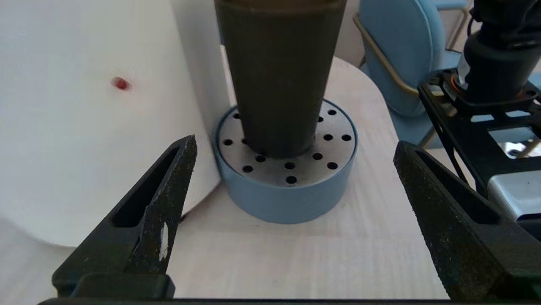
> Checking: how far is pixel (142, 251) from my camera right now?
about 7 cm
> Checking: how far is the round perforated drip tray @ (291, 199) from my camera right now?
about 21 cm
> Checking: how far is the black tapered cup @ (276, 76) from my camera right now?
about 17 cm
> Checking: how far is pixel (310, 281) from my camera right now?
about 20 cm
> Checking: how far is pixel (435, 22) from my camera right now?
about 57 cm
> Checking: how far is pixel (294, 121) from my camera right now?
about 20 cm
